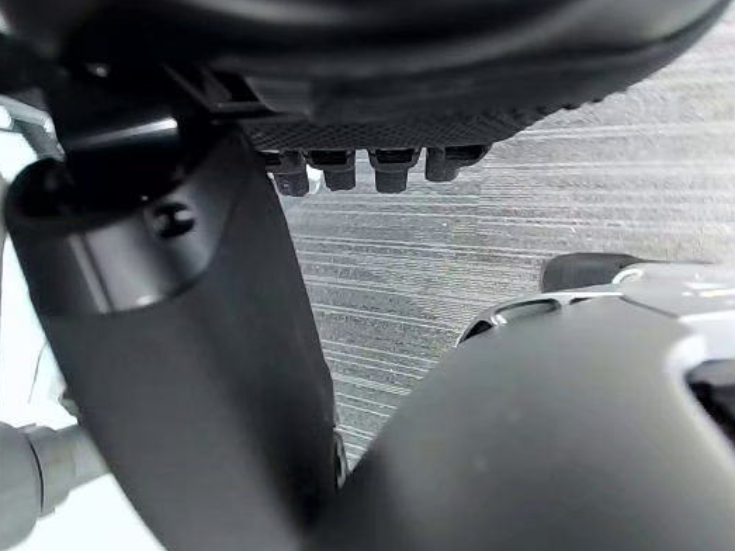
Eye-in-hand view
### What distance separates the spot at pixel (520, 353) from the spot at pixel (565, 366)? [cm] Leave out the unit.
0.8

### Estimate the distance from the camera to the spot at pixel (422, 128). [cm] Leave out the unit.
7.2

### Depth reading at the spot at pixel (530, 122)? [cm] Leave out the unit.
7.2

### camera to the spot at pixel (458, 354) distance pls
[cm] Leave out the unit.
8.4

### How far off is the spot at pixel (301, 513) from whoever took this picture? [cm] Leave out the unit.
6.1

